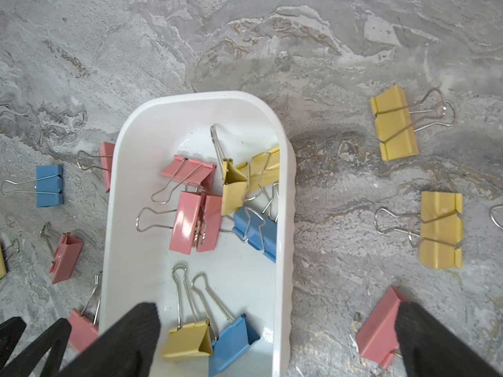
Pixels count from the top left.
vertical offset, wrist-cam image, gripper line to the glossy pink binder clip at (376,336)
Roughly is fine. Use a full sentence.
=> The up/down move of the end effector in its own frame that lines it up with the glossy pink binder clip at (376,336) is 4 inches down.
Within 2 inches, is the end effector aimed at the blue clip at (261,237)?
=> No
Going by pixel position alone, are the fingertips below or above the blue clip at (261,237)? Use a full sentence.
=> In the picture, the fingertips are below the blue clip at (261,237).
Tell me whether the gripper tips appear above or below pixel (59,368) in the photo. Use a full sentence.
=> In the photo, the gripper tips are above pixel (59,368).
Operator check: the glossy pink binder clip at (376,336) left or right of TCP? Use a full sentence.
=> For alignment with the glossy pink binder clip at (376,336), the direction of travel is right.
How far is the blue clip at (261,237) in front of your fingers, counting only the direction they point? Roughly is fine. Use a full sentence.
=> Along the tool axis, the blue clip at (261,237) sits beyond the tool tip by 5 inches.
